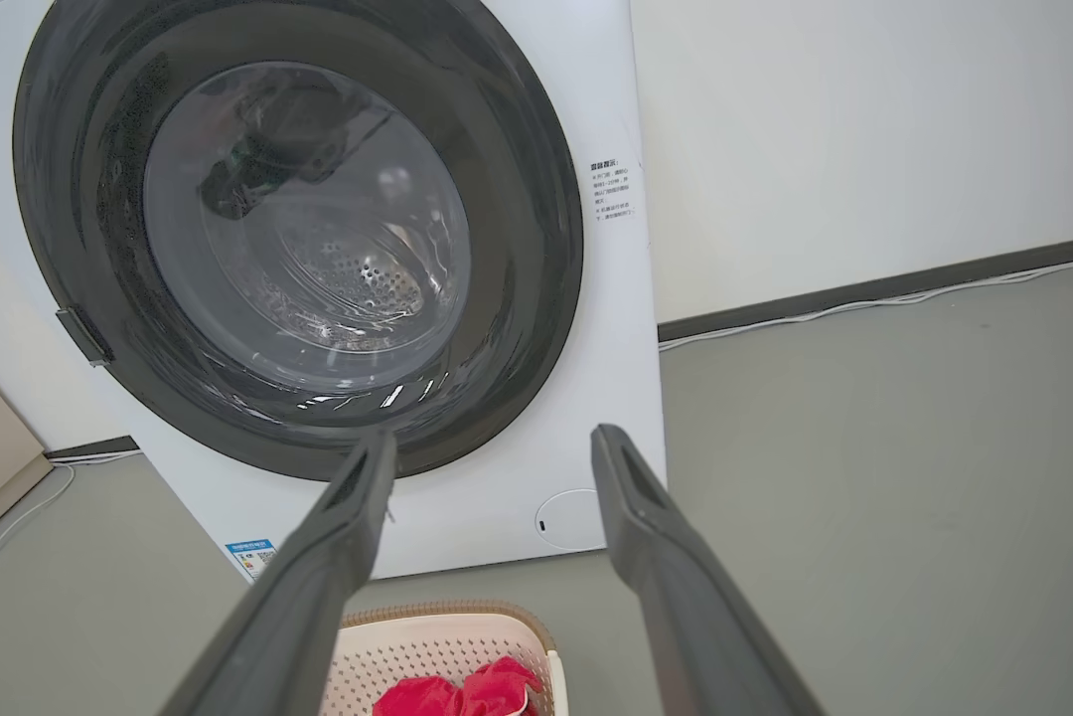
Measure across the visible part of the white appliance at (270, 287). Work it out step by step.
True size: about 62.2 cm
Edges: (23, 289), (649, 285)
Size in the image = sqrt((649 - 23)^2 + (289 - 285)^2) = 626 px
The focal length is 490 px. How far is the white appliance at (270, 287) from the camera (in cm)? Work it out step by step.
Depth = focal length * true size / size in the image = 490 * 62.2 / 626 = 48.7 cm
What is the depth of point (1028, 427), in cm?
67.0
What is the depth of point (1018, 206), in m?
1.026
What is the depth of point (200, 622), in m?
0.756
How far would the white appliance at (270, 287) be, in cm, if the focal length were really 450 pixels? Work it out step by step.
Depth = focal length * true size / size in the image = 450 * 62.2 / 626 = 44.7 cm
